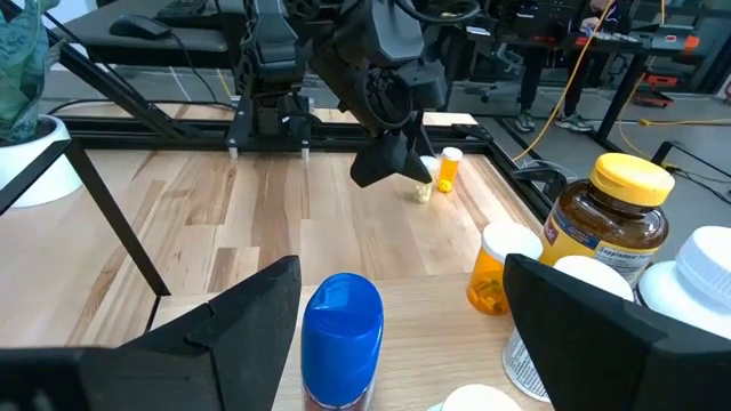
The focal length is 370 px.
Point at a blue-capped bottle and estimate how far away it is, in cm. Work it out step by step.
Position in the image: (343, 338)
Endpoints: (300, 341), (382, 341)
Apparent span = 382 - 300 = 82 px
Physical span ≈ 3.9 cm
Distance from the camera = focal length × physical span / apparent span = 370 × 3.9 / 82 = 17.6 cm
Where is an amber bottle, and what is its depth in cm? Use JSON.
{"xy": [605, 223], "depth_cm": 24.7}
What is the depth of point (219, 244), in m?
0.406
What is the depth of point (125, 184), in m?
0.476
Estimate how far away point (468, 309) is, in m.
0.308
